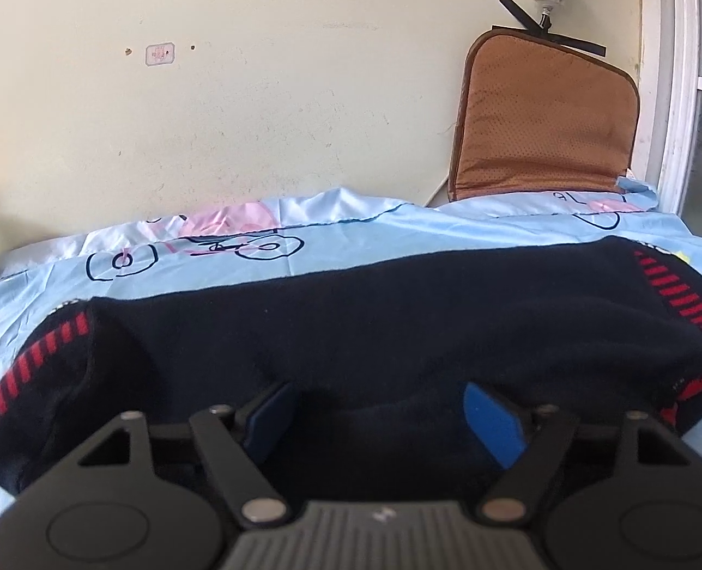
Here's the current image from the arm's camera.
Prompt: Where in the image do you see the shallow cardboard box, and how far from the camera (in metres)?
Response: I can't spot any shallow cardboard box.

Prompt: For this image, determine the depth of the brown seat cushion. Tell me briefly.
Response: It's about 0.481 m away.

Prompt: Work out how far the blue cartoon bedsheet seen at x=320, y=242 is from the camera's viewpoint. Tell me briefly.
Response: I'd say 0.389 m.

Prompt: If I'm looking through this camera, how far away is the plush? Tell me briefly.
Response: I can't see the plush here.

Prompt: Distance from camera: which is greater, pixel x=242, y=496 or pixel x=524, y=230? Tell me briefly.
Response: My answer is pixel x=524, y=230.

